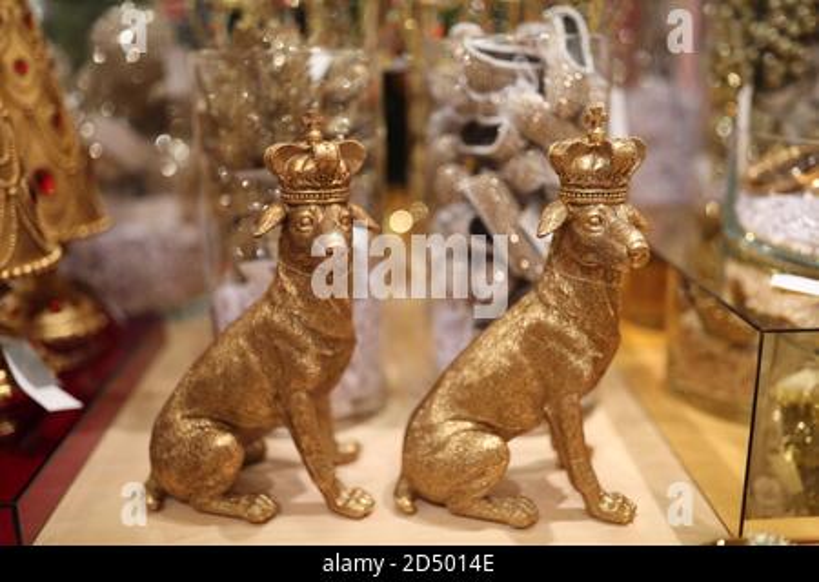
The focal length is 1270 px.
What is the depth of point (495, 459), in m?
0.601
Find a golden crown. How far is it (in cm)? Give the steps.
Location: (315, 166)
Endpoints: (270, 170), (363, 160)
Size in pixels = sqrt((363 - 270)^2 + (170 - 160)^2) = 94 px
Physical size ≈ 4.3 cm
Distance = focal length * physical size / size in pixels = 1270 * 4.3 / 94 = 58.1 cm
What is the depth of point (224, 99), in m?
0.682
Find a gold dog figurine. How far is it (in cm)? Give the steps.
Location: (537, 350)
Endpoints: (465, 513), (632, 139)
Size in pixels = sqrt((632 - 465)^2 + (513 - 139)^2) = 410 px
Physical size ≈ 19.5 cm
Distance = focal length * physical size / size in pixels = 1270 * 19.5 / 410 = 60.4 cm
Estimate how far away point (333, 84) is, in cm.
68.5
